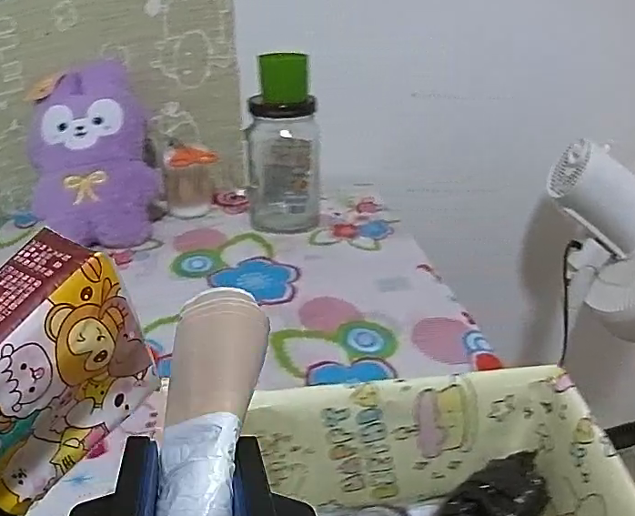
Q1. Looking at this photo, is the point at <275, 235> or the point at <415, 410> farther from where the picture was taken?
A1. the point at <275, 235>

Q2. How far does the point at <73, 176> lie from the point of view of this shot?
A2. 21.2 inches

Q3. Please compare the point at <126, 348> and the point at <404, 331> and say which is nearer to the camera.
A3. the point at <126, 348>

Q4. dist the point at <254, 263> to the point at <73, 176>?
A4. 8.3 inches

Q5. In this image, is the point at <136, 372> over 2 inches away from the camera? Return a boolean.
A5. true

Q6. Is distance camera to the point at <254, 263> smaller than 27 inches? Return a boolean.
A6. true

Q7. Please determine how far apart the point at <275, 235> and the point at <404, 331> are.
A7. 8.0 inches

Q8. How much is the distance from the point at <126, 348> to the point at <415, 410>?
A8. 6.4 inches

